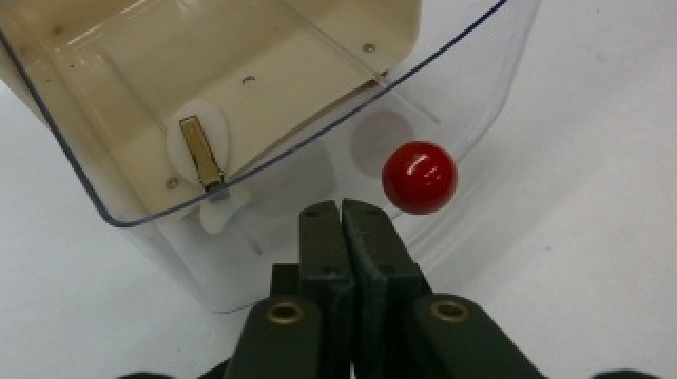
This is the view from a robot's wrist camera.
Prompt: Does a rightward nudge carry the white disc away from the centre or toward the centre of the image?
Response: Toward the centre

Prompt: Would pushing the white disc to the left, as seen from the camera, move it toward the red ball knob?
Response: No

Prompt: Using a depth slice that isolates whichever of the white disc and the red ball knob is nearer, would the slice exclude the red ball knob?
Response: No

